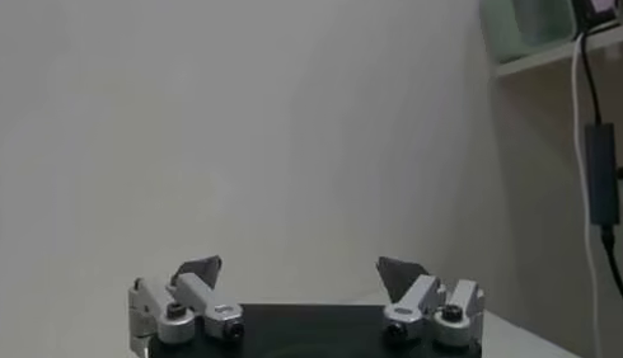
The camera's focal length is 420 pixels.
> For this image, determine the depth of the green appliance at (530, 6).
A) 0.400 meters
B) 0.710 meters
B) 0.710 meters
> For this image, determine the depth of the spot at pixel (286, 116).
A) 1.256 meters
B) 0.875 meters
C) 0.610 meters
C) 0.610 meters
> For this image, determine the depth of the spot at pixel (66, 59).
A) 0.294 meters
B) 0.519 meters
B) 0.519 meters
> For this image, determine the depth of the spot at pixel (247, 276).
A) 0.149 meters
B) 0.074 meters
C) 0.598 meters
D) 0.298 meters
C) 0.598 meters
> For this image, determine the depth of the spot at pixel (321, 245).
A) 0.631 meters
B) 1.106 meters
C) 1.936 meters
A) 0.631 meters
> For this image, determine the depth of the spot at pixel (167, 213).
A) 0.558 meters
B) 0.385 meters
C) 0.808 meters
A) 0.558 meters
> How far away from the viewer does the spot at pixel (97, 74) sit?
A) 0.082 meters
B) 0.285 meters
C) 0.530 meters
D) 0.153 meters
C) 0.530 meters
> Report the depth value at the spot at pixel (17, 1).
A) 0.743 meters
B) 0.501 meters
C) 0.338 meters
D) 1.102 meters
B) 0.501 meters
